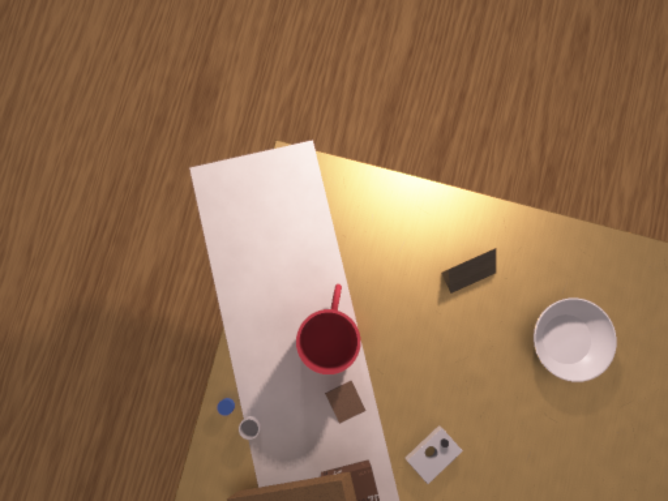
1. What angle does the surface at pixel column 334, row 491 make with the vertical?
Approximately 69 deg
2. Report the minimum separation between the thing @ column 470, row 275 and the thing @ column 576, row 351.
Approximately 9 centimetres
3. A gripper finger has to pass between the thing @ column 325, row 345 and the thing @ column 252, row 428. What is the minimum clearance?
Approximately 11 centimetres
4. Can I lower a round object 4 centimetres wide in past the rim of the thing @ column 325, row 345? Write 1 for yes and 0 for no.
1
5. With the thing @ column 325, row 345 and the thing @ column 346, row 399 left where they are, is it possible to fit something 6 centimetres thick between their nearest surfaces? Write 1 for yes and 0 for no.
0
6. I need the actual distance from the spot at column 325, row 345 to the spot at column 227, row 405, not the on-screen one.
Approximately 17 centimetres
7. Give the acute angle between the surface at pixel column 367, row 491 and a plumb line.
Approximately 90 deg
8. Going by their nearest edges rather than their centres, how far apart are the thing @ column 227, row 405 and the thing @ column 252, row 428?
Approximately 2 centimetres
